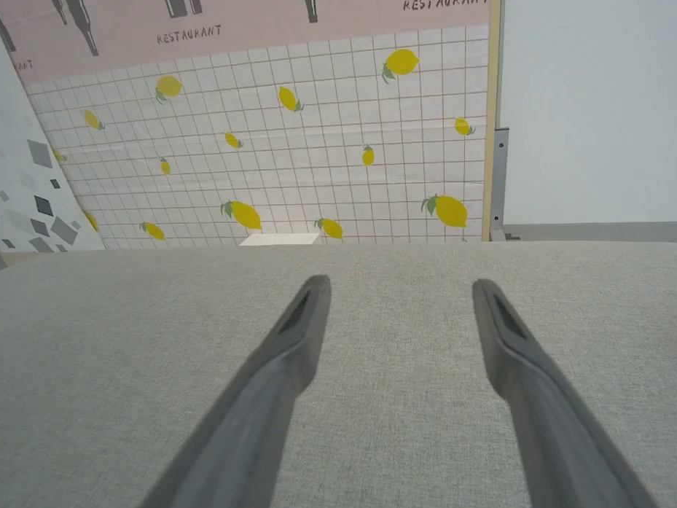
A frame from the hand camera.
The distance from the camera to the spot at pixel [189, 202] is 114.0 cm.
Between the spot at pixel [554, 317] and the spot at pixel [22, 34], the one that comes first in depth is the spot at pixel [554, 317].
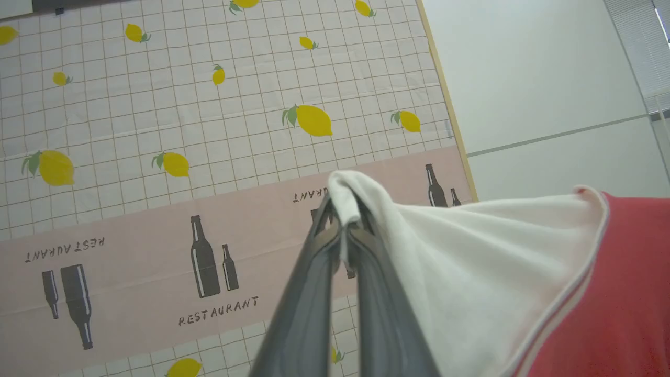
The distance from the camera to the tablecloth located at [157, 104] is 55.9 cm.
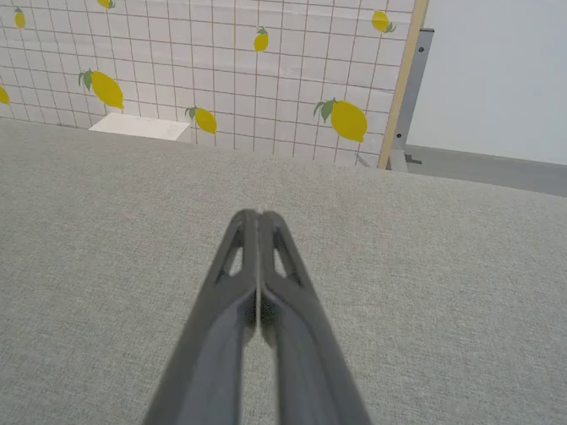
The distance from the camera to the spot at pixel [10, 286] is 27.2 cm.
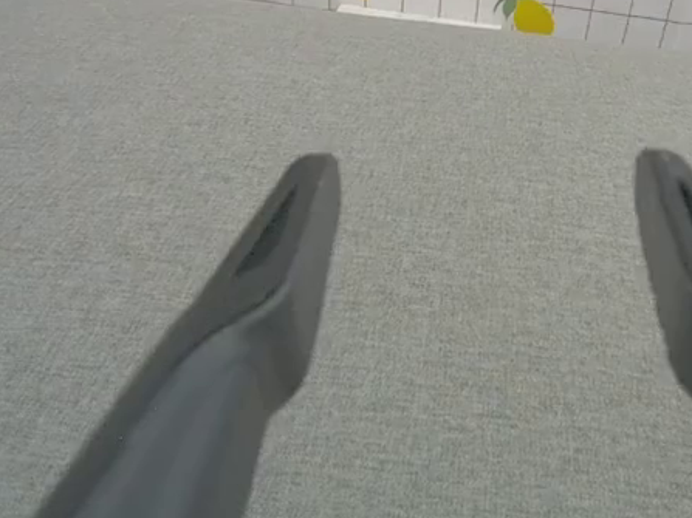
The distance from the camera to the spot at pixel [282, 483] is 22.6 cm.
